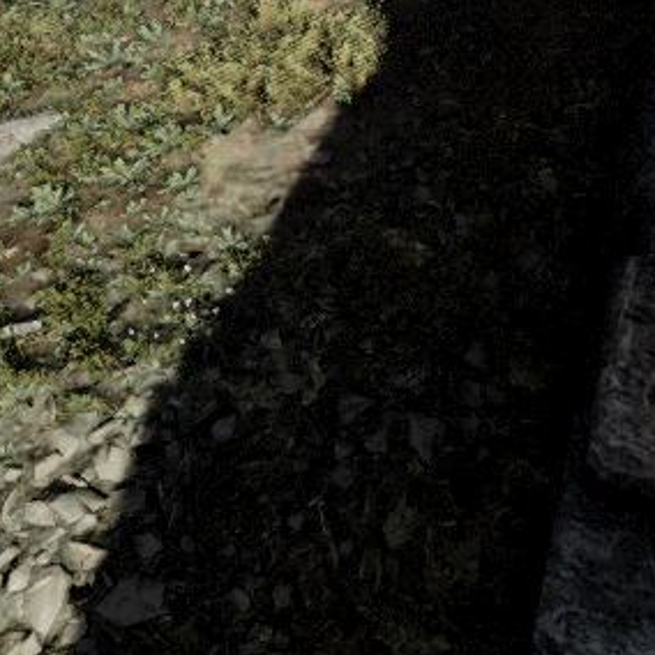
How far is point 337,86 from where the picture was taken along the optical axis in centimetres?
501

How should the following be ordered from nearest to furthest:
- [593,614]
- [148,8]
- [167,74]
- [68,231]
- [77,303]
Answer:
[593,614]
[77,303]
[68,231]
[167,74]
[148,8]

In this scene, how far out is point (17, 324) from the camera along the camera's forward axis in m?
4.41

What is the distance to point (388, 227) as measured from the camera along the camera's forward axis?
4330 mm

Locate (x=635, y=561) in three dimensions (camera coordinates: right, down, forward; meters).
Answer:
(0.95, 0.72, 2.16)

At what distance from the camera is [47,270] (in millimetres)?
4481

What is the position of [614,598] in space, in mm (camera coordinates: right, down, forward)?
(859, 804, 2097)

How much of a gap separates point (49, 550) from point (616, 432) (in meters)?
2.71

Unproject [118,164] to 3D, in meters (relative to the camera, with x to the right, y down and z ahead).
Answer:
(-1.30, -1.04, 4.94)

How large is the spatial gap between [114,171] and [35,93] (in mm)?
1183

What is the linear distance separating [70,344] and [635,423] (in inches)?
124

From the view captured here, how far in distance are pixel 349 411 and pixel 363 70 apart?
98.9 inches

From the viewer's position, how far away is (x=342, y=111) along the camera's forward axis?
16.3 feet

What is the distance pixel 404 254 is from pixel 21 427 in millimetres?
2208

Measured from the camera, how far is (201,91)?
16.4 ft

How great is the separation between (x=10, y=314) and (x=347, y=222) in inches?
77.9

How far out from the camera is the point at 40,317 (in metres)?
4.37

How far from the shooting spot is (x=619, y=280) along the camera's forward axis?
8.06 ft

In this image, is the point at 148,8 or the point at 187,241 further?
the point at 148,8

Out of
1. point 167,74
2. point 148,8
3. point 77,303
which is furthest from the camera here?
point 148,8

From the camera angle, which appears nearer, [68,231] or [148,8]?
[68,231]

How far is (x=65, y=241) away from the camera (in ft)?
15.4
